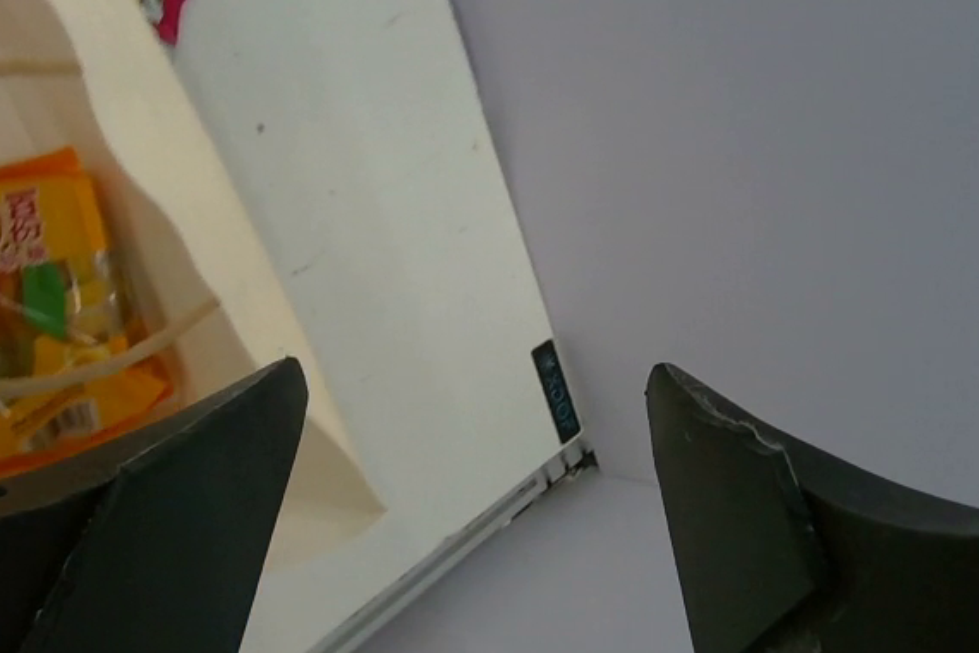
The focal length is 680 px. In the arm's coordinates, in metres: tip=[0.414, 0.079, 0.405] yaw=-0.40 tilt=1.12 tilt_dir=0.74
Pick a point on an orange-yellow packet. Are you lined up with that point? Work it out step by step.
Orange-yellow packet: pixel (40, 291)
Going straight down, the gripper lands at: (137, 356)
Offset right in the picture: about -0.050 m
Offset up in the picture: about 0.035 m
Picture right, in the arm's axes = (cos(yaw), sin(yaw)) = (cos(-0.40), sin(-0.40)) = (0.921, -0.389)
Picture up, in the arm's axes = (-sin(yaw), cos(yaw)) = (0.389, 0.921)
Move = offset right * picture right + offset up * picture up = -0.050 * (0.921, -0.389) + 0.035 * (0.389, 0.921) = (-0.032, 0.052) m
Goal = tip + move = (0.414, 0.079) + (-0.032, 0.052) = (0.382, 0.131) m
Length of the move = sqrt((-0.032)^2 + 0.052^2) = 0.061 m
Lined up (within 0.02 m)? 0.061 >= 0.02, so no
